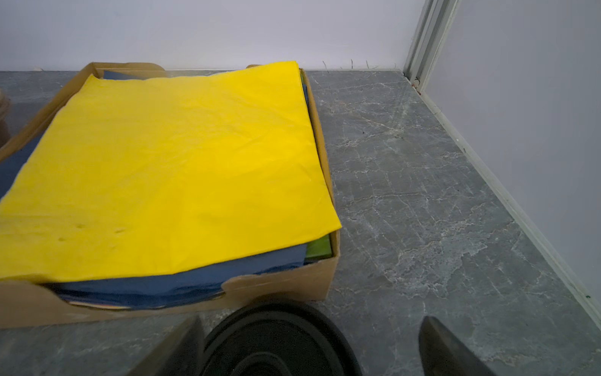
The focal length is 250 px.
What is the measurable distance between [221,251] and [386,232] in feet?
0.45

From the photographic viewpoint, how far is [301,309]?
0.445 ft

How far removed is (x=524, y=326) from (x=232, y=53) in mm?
449

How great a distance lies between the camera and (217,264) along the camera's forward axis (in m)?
0.14

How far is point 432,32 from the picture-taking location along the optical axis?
0.39 m

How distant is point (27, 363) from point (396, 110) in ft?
1.26

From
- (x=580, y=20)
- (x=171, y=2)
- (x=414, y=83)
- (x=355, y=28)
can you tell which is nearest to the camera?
(x=580, y=20)

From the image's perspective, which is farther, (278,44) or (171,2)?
(278,44)

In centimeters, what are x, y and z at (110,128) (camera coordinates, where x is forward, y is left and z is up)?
(20.2, 14.6, 4.3)

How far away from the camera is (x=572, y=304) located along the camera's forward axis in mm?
181

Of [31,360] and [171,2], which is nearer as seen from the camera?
[31,360]

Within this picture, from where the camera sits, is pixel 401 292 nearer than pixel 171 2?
Yes

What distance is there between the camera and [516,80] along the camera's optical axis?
0.27 m

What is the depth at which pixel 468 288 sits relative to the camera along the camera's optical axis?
7.32 inches

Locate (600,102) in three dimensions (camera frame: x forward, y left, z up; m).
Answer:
(0.201, -0.250, 0.066)

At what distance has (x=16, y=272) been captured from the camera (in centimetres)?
13.0

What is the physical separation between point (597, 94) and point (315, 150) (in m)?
0.24

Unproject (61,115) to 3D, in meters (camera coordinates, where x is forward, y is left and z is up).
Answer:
(0.204, 0.184, 0.053)

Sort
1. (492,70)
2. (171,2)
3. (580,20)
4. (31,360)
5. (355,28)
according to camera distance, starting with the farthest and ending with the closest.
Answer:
(355,28) → (171,2) → (492,70) → (580,20) → (31,360)

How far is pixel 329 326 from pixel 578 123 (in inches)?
10.83

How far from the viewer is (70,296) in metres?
0.13

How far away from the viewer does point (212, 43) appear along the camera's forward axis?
386mm

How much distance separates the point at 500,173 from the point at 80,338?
1.323ft
